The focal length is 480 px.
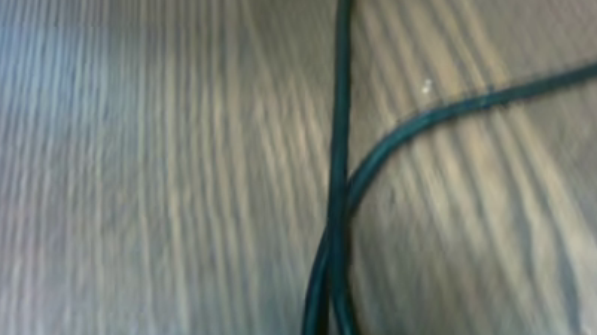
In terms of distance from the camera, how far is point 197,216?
0.131m

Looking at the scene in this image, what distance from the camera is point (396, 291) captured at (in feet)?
0.360

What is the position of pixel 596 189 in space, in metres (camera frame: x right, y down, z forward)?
(0.072, 0.005, 0.110)

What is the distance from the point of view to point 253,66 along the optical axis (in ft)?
0.498

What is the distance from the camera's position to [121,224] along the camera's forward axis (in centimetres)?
13.5

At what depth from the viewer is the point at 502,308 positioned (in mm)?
102

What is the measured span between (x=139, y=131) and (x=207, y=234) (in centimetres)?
4.2

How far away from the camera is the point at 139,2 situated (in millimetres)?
177

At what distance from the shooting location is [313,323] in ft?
0.360

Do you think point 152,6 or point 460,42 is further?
point 152,6

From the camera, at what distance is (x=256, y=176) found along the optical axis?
133mm

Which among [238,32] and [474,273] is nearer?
[474,273]

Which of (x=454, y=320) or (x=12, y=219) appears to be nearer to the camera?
(x=454, y=320)

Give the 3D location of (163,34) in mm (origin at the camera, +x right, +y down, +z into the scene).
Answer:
(-44, -43, 167)

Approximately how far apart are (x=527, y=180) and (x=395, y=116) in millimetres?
39

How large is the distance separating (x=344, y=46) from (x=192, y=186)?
6.0 cm

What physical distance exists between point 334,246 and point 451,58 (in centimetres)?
6.5
